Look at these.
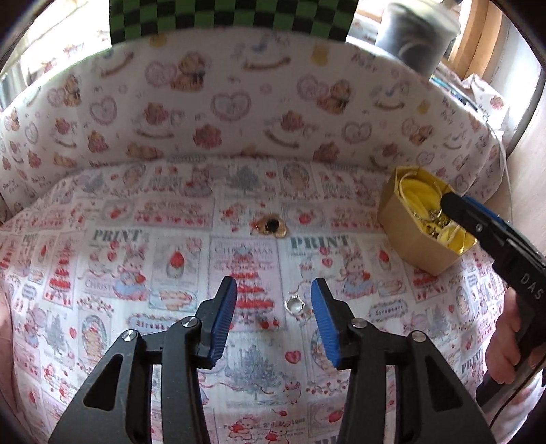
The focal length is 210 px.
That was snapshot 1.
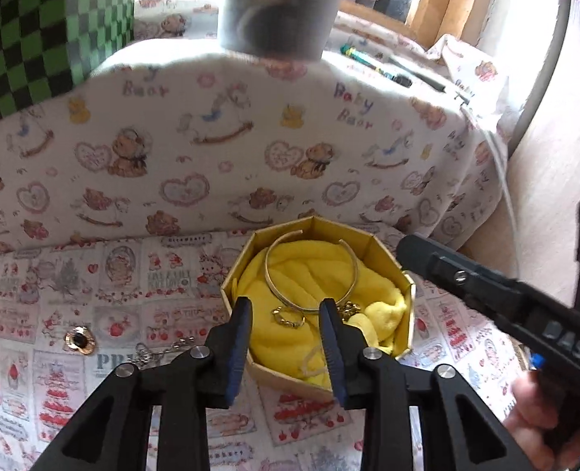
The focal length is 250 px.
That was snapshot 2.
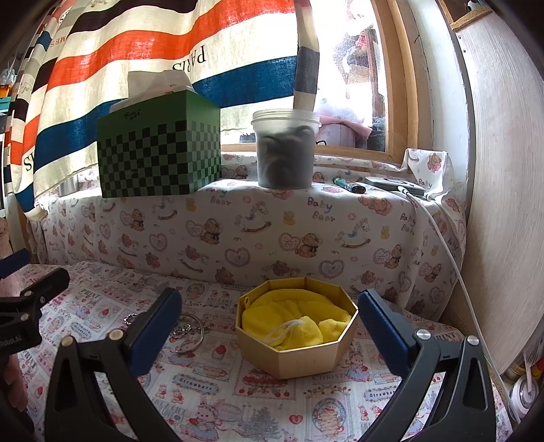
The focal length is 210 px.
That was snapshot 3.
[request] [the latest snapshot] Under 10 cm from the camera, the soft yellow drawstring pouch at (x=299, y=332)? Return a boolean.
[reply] False
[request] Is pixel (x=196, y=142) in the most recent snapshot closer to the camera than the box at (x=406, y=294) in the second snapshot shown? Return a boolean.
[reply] False
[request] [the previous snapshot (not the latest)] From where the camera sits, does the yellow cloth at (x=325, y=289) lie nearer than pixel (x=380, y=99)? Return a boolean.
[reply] False
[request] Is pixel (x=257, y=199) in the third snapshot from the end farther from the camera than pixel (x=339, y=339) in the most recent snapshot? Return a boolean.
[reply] True
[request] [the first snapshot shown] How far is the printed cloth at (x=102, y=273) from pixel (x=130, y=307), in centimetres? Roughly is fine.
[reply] 4 cm.
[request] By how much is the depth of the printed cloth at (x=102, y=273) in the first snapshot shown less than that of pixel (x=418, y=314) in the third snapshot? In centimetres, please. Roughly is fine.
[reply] 17 cm.
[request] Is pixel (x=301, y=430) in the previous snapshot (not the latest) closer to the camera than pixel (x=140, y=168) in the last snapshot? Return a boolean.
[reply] True
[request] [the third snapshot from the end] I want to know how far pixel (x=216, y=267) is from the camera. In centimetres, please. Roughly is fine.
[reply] 15 cm.
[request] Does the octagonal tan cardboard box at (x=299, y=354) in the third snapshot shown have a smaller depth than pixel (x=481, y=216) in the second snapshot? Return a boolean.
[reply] True
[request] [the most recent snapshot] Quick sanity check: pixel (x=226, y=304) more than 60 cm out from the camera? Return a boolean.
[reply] False
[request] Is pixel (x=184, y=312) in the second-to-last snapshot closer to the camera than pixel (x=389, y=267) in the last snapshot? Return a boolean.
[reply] True
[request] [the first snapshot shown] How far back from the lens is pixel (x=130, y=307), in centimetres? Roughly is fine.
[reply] 11 cm.
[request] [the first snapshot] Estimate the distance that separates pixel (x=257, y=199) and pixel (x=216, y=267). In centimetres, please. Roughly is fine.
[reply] 7 cm.
